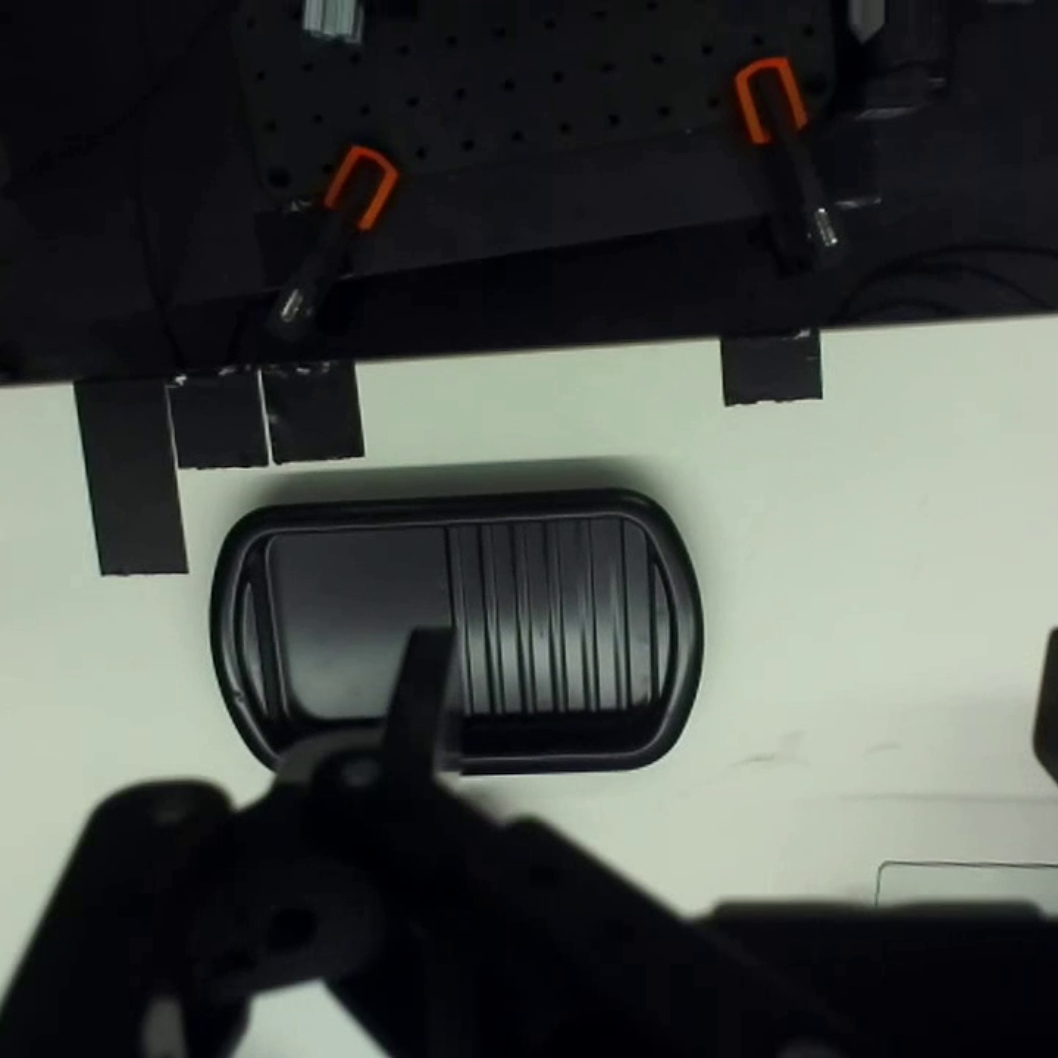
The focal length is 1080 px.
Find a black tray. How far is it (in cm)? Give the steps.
Pixel: (360, 603)
Opposite edges: (211, 649), (703, 625)
Span in the image = √((703 − 211)² + (649 − 625)²) = 493 px
Physical span ≈ 26.3 cm
Distance = focal length × physical span / span in the image = 1080 × 26.3 / 493 = 57.6 cm
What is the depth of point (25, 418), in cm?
58.5
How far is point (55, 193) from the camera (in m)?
0.548
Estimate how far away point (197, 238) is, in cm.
55.0
